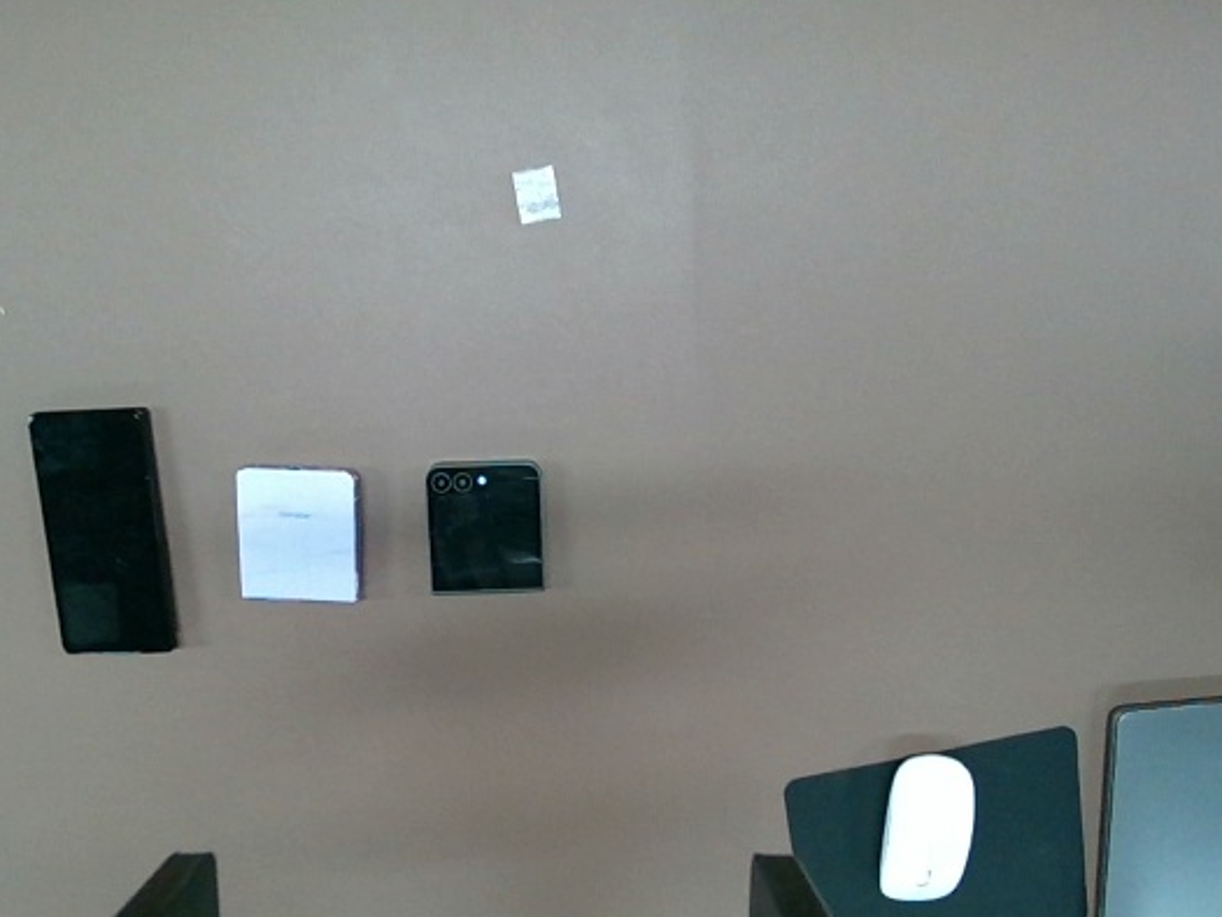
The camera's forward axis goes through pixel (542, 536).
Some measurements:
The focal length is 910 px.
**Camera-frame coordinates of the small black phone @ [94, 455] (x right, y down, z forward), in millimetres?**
(-277, -50, 555)

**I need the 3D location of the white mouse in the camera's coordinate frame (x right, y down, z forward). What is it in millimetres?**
(268, 186, 616)

